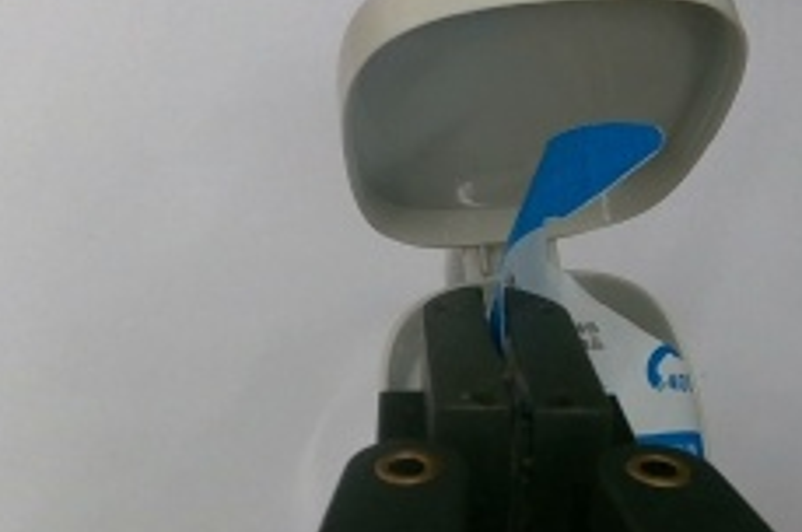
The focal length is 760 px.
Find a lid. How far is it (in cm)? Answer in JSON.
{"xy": [513, 47], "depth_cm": 13.2}
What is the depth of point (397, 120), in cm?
14.5
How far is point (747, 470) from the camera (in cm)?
28.0
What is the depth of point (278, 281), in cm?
29.8
